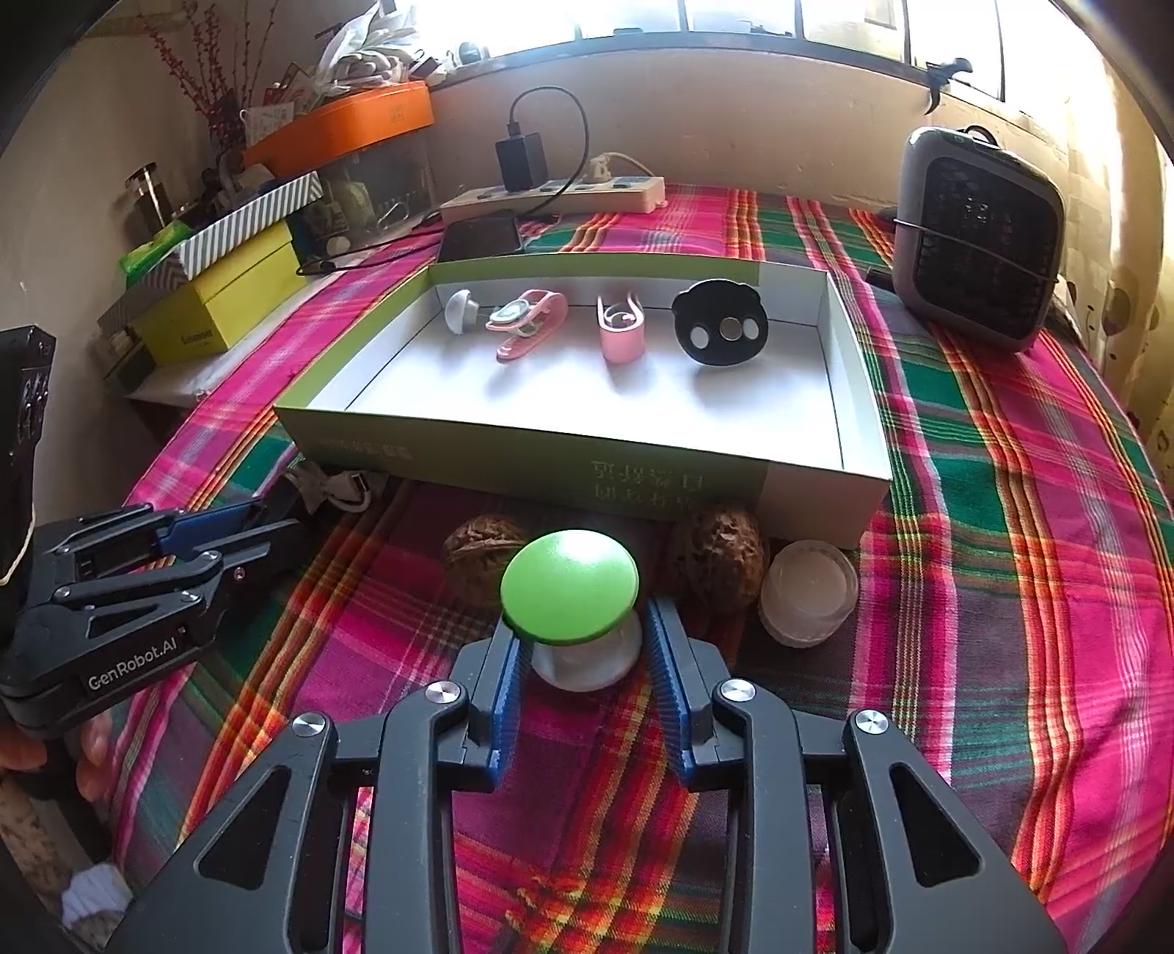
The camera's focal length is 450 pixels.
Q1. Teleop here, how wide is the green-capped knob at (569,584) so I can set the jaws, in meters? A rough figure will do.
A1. 0.03 m

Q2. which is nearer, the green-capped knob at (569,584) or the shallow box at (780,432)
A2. The green-capped knob, I think.

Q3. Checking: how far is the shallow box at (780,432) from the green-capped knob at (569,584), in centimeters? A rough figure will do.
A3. Around 11 cm, point to point.

